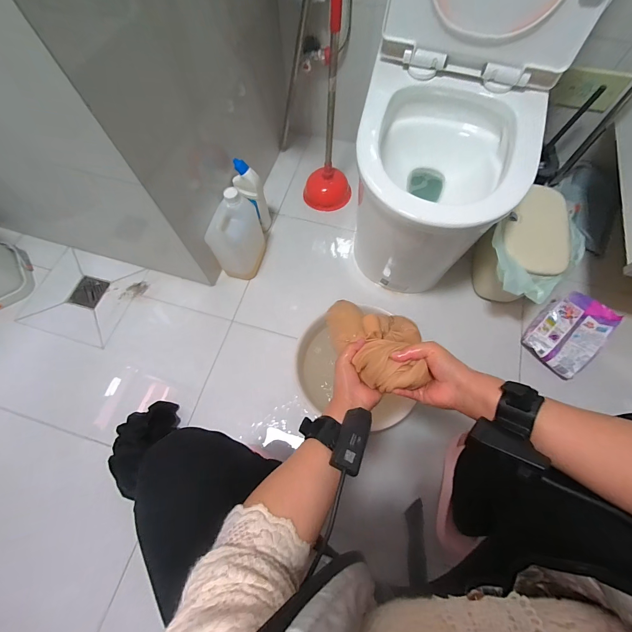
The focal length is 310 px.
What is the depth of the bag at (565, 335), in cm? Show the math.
Endpoints: (594, 299), (543, 364)
Actual size: about 22.1 cm
Size in pixels = sqrt((594 - 543)^2 + (364 - 299)^2) = 83 px
Depth = focal length * actual size / size in pixels = 310 * 22.1 / 83 = 82.5 cm
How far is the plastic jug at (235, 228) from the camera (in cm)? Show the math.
Endpoints: (235, 187), (235, 278)
Actual size: about 25.3 cm
Size in pixels = 278 - 187 = 91 px
Depth = focal length * actual size / size in pixels = 310 * 25.3 / 91 = 86.2 cm
